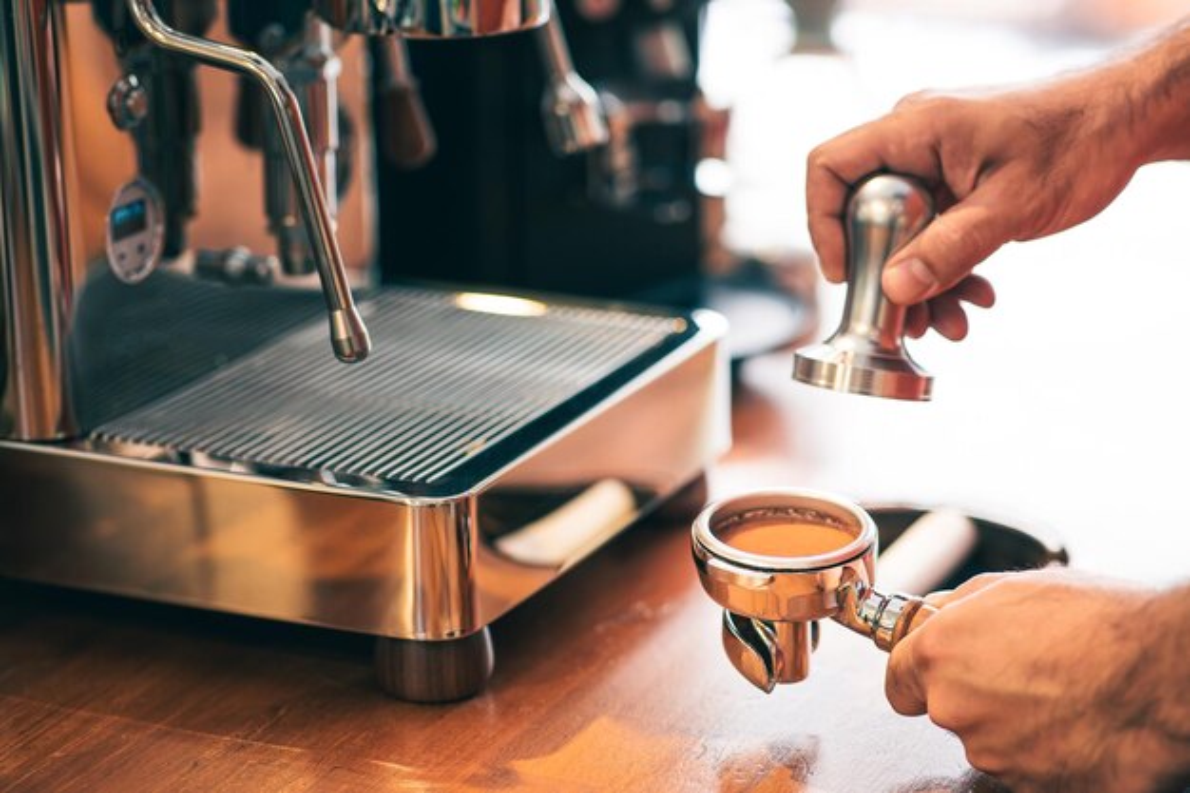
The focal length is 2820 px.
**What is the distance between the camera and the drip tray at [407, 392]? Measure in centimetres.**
Approximately 131.9cm.

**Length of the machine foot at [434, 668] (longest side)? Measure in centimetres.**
Approximately 5.0cm.

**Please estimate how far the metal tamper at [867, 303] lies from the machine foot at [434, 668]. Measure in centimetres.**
Approximately 24.0cm.

